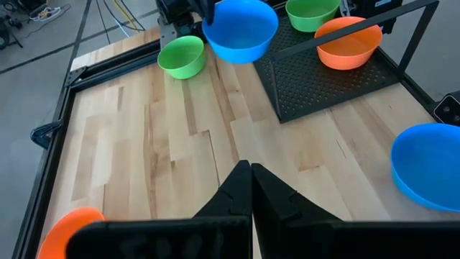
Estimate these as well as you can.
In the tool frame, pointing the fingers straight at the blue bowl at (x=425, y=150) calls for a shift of 10.8 inches right and 3.4 inches down.
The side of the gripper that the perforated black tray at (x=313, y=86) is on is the right.
